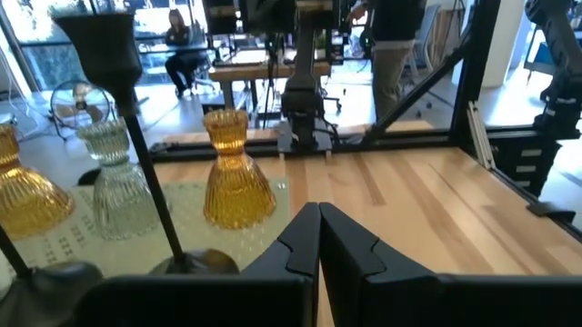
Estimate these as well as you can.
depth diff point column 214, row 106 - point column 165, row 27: -1.2m
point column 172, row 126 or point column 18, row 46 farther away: point column 18, row 46
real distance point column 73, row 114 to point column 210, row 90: 1.7m
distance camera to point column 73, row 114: 3.2m
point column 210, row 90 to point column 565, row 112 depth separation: 3.6m
